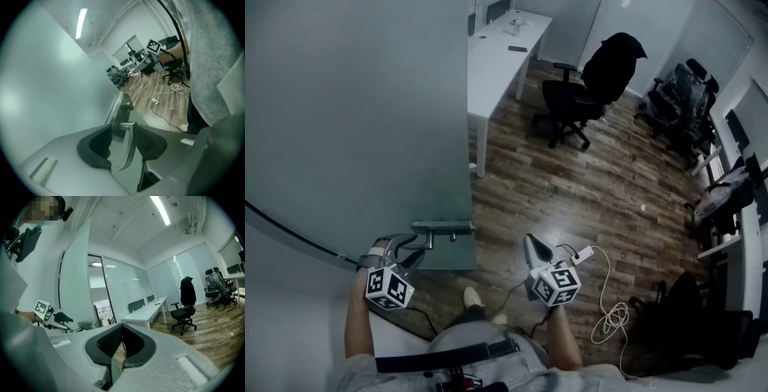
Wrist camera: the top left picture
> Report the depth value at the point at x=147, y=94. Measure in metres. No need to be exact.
~1.49 m.
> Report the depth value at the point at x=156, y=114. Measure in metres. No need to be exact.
~0.99 m.
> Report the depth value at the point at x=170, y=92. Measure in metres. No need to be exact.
~1.07 m.
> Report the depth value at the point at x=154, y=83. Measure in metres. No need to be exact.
~1.57 m.
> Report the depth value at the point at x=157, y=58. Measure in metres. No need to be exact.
~0.21 m.
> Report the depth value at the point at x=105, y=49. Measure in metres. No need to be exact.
~2.97 m.
